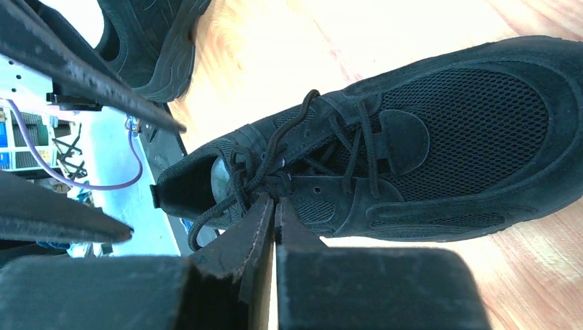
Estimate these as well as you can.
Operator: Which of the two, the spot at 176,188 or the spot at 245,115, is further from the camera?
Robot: spot at 245,115
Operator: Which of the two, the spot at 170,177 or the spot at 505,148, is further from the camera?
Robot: spot at 170,177
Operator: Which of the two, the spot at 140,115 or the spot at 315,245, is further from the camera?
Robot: spot at 140,115
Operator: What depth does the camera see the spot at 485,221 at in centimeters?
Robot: 14.3
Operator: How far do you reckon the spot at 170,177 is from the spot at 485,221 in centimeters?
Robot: 20.9
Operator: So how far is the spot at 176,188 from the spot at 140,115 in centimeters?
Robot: 14.8
